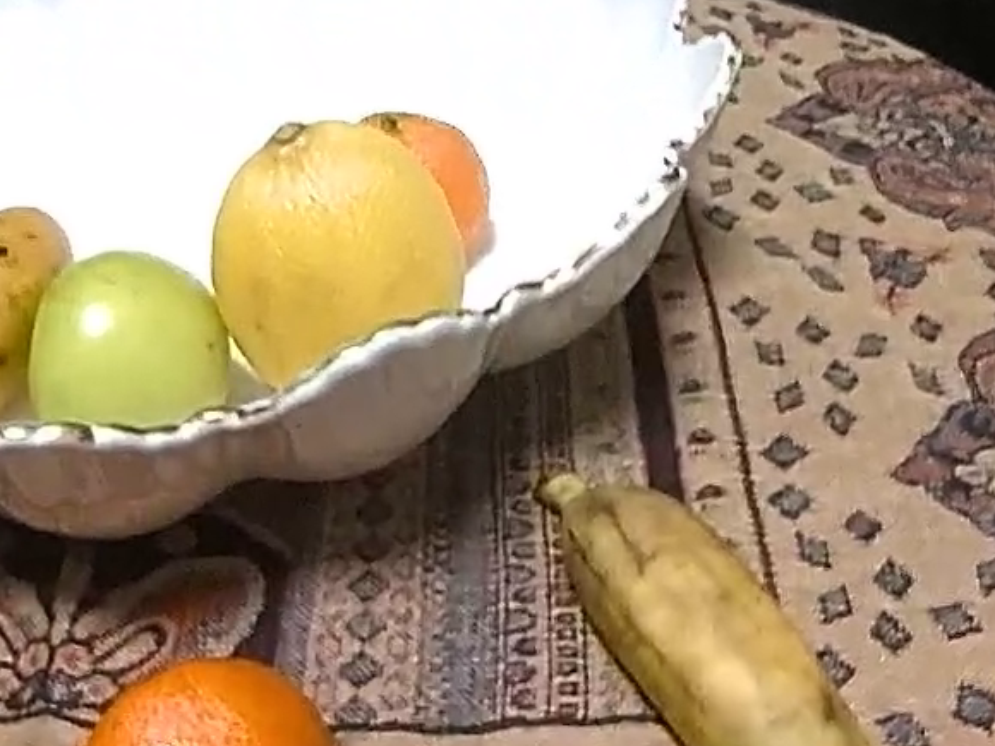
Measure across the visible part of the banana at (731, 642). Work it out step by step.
Real span ≈ 2.9 cm
Edges: (652, 703), (778, 606)
Apparent span = √((778 − 652)² + (703 − 606)²) = 159 px
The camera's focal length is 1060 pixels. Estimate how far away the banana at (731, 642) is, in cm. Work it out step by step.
Depth = focal length × real span / apparent span = 1060 × 2.9 / 159 = 19.3 cm
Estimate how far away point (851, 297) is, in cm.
28.4
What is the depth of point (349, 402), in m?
0.172
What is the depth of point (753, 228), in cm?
30.1
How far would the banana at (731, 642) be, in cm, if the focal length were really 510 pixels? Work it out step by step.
Depth = focal length × real span / apparent span = 510 × 2.9 / 159 = 9.3 cm
